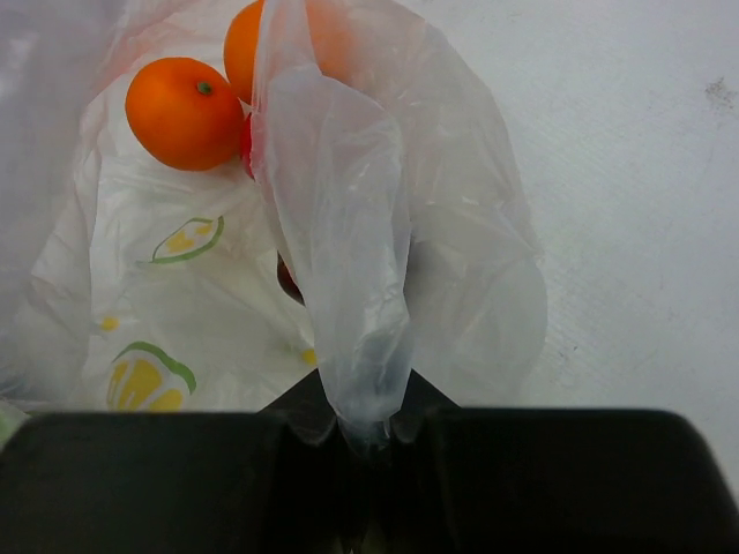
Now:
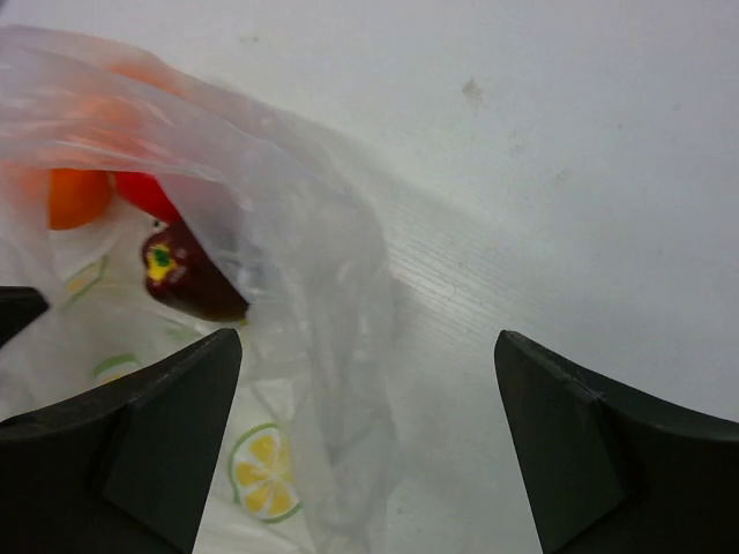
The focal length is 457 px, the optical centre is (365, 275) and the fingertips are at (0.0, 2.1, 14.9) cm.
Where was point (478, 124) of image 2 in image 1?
[721, 137]
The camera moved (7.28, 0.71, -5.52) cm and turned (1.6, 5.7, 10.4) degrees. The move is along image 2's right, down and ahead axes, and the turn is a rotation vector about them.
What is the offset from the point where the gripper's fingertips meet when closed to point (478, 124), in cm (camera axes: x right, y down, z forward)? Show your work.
In image 1: (721, 137)
Lens distortion: small
With the camera's turn undone = (721, 137) rotated by (-1.6, -5.7, -10.4) degrees = (624, 106)
Disparity in x = 624 − 478 = 146 px
Pixels from centre = 624 − 365 = 259 px
Depth = (focal length × move right − pixels from centre × move ahead) / disparity = (457 × 7.28 − 259 × (-5.52)) / 146 = (3326.96 − (-1429.68)) / 146 = 4756.64 / 146 = 32.6 cm
Right of the camera = (x − centre x) × depth / focal length = (478 − 365) × 32.6 / 457 = 8.1 cm
Down from the camera = (y − centre y) × depth / focal length = (124 − 275) × 32.6 / 457 = -10.8 cm
From the fingertips = (right, down, depth) − fingertips = (8.1, -10.8, 32.6) − (0.0, 2.1, 14.9) = (8.1, -12.9, 17.7) cm
Between the fingers? no
